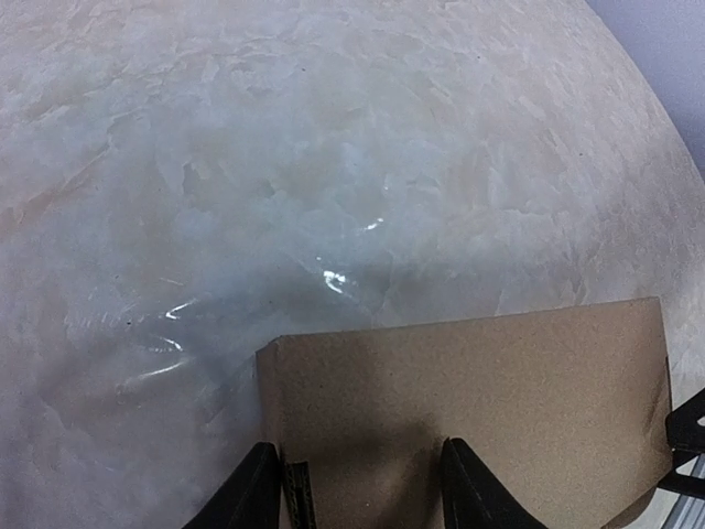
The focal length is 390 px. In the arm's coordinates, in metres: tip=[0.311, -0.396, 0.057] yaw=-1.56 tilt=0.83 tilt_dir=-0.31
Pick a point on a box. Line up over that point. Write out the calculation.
Box: at (556, 396)
Spot straight below the gripper: (358, 457)
Offset right in the picture ≈ 0.069 m
Offset up in the picture ≈ 0.012 m
Picture right, in the arm's axes = (cos(yaw), sin(yaw)) = (cos(-1.56), sin(-1.56)) = (0.011, -1.000)
Picture up, in the arm's axes = (-sin(yaw), cos(yaw)) = (1.000, 0.011)
Move = offset right × picture right + offset up × picture up = 0.069 × (0.011, -1.000) + 0.012 × (1.000, 0.011) = (0.013, -0.069) m
Target = tip + move = (0.311, -0.396) + (0.013, -0.069) = (0.324, -0.465) m
Length of the move = √(0.013² + (-0.069)²) = 0.070 m
Already lined up (within 0.02 m)? 0.070 ≥ 0.02, so no
